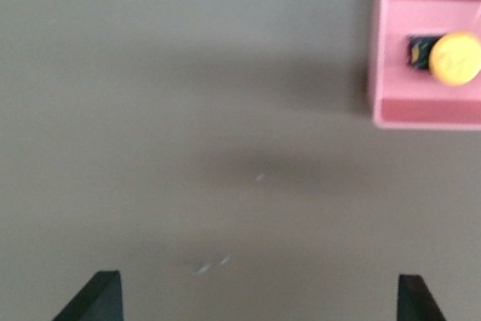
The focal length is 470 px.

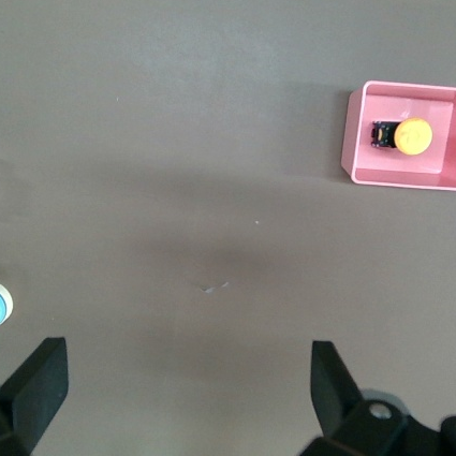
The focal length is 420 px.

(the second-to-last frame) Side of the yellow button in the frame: right.
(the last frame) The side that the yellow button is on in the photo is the right.
